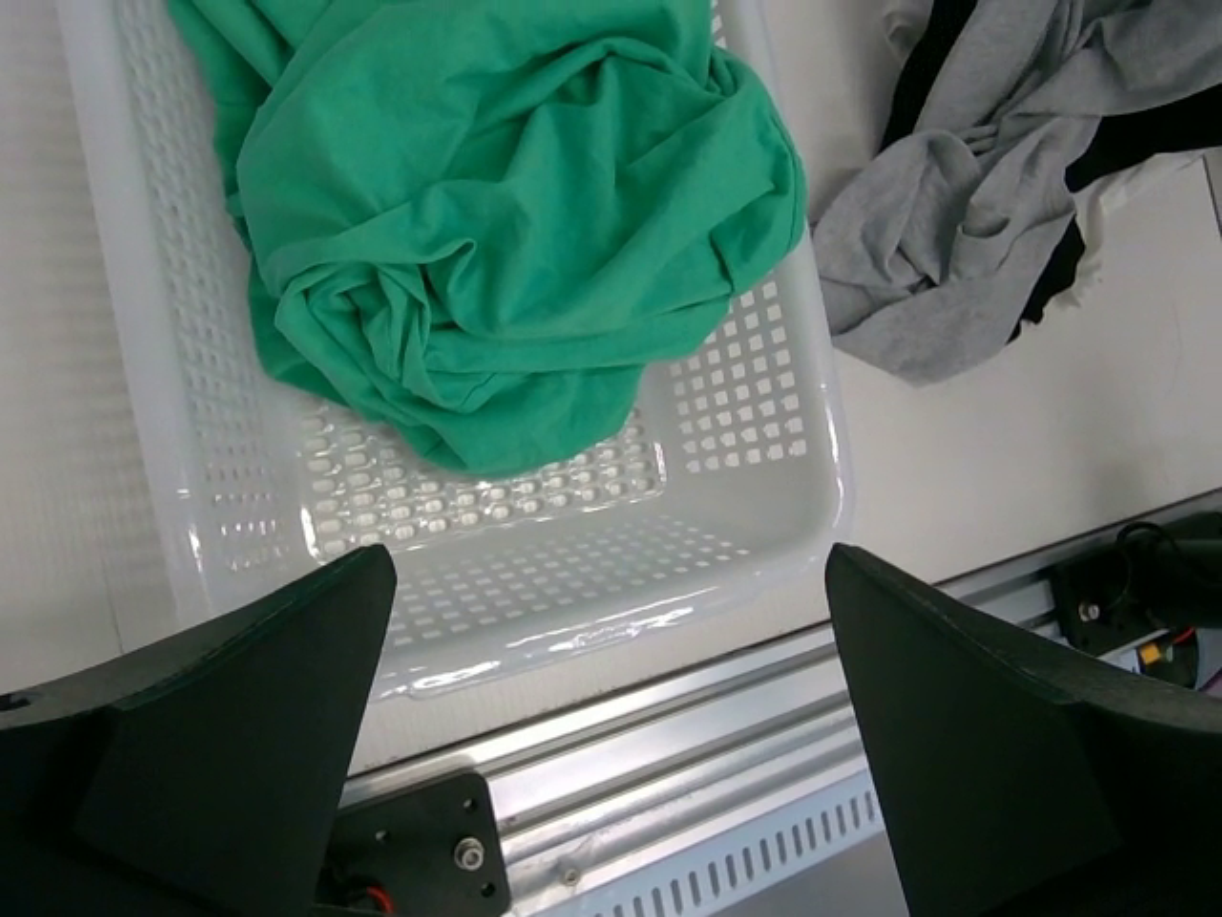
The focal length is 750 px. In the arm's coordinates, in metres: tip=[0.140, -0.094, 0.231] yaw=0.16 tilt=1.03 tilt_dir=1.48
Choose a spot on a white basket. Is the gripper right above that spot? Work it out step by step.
White basket: pixel (718, 491)
Where the gripper would land: (438, 548)
Error right in the image ≈ 0.133 m
Error up in the image ≈ 0.027 m
Image right, in the arm's axes = (cos(yaw), sin(yaw)) = (cos(0.16), sin(0.16)) = (0.987, 0.159)
Image up, in the arm's axes = (-sin(yaw), cos(yaw)) = (-0.159, 0.987)
Move = error right × image right + error up × image up = 0.133 × (0.987, 0.159) + 0.027 × (-0.159, 0.987) = (0.127, 0.048) m
New position = tip + move = (0.140, -0.094) + (0.127, 0.048) = (0.267, -0.046) m
Length of the move = √(0.127² + 0.048²) = 0.136 m
Lined up (within 0.02 m)? 0.136 ≥ 0.02, so no
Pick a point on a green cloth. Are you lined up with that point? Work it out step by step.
Green cloth: pixel (503, 205)
Where the gripper would land: (438, 548)
Error right in the image ≈ 0.005 m
Error up in the image ≈ 0.126 m
Image right, in the arm's axes = (cos(yaw), sin(yaw)) = (cos(0.16), sin(0.16)) = (0.987, 0.159)
Image up, in the arm's axes = (-sin(yaw), cos(yaw)) = (-0.159, 0.987)
Move = error right × image right + error up × image up = 0.005 × (0.987, 0.159) + 0.126 × (-0.159, 0.987) = (-0.015, 0.125) m
New position = tip + move = (0.140, -0.094) + (-0.015, 0.125) = (0.125, 0.031) m
Length of the move = √((-0.015)² + 0.125²) = 0.126 m
Lined up (within 0.02 m)? 0.126 ≥ 0.02, so no
